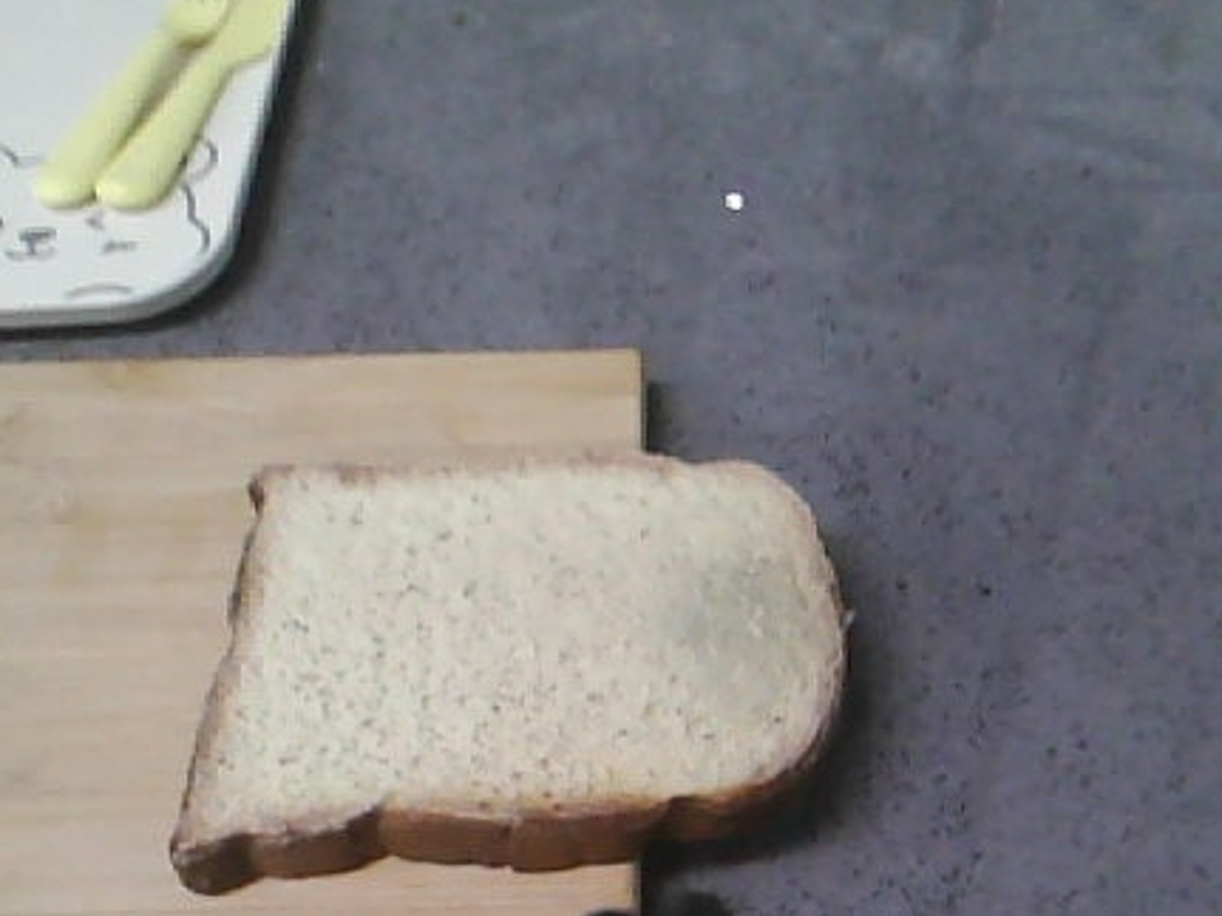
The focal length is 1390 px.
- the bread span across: 0.136 meters
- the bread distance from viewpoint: 0.302 meters
